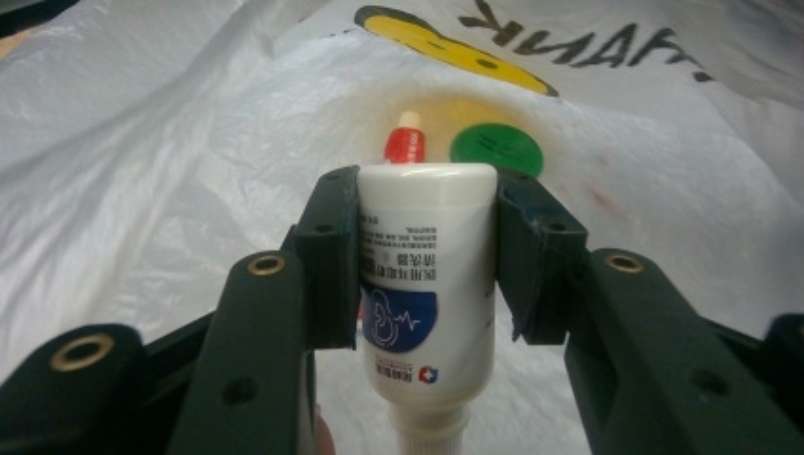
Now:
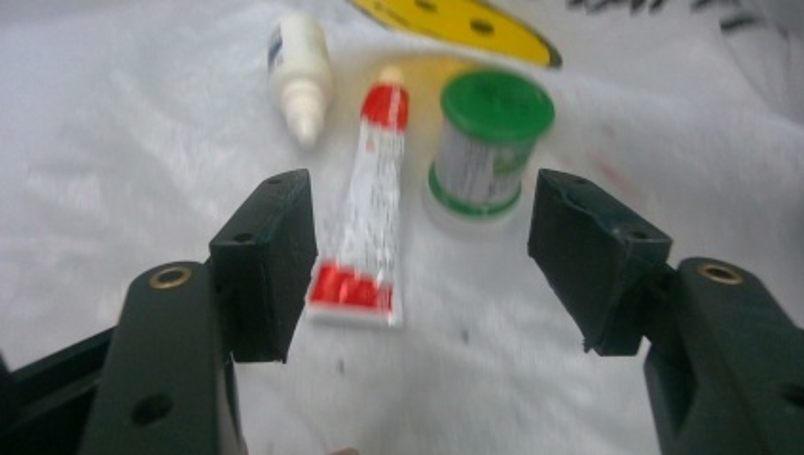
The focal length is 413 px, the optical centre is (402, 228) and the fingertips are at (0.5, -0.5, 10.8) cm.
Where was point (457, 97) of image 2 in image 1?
[464, 144]
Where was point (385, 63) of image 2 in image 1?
[404, 103]
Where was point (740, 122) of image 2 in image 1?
[722, 147]
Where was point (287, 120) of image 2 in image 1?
[321, 160]
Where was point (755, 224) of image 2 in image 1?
[730, 245]
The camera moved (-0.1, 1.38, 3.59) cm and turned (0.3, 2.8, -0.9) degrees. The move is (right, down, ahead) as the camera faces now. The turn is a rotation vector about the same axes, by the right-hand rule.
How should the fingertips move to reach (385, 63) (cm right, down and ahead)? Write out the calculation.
Same point in image 1: (404, 103)
Lens distortion: small
With the camera's turn undone = (404, 103) rotated by (-0.3, -2.8, 0.9) degrees = (386, 105)
Shift in y = 105 − 63 = 42 px
Pixels from centre = 105 − 228 = -123 px
Depth = (focal length × move down − pixels from centre × move ahead) ÷ shift = (413 × 1.38 − (-123) × 3.59) ÷ 42 = (569.94 − (-441.57)) ÷ 42 = 1011.51 ÷ 42 = 24.1 cm
Right of the camera = (x − centre x) × depth ÷ focal length = (385 − 402) × 24.1 ÷ 413 = -1.0 cm
Down from the camera = (y − centre y) × depth ÷ focal length = (63 − 228) × 24.1 ÷ 413 = -9.6 cm
From the fingertips = (right, down, depth) − fingertips = (-1.0, -9.6, 24.1) − (0.5, -0.5, 10.8) = (-1.5, -9.1, 13.3) cm
Is that point where the fingertips would close? no
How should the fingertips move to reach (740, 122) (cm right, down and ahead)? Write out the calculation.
Same point in image 1: (722, 147)
Lens distortion: small
With the camera's turn undone = (722, 147) rotated by (-0.3, -2.8, 0.9) degrees = (692, 157)
Shift in x = 692 − 740 = -48 px
Pixels from centre = 692 − 402 = 290 px
Depth = (focal length × move right − pixels from centre × move ahead) ÷ shift = (413 × (-0.1) − 290 × 3.59) ÷ (-48) = (-41.3 − 1041.1) ÷ (-48) = -1082.4 ÷ (-48) = 22.6 cm
Right of the camera ≈ 18.7 cm
Down from the camera ≈ -5.8 cm
From the fingertips = (right, down, depth) − fingertips = (18.7, -5.8, 22.6) − (0.5, -0.5, 10.8) = (18.2, -5.3, 11.8) cm
Is that point where the fingertips would close? no
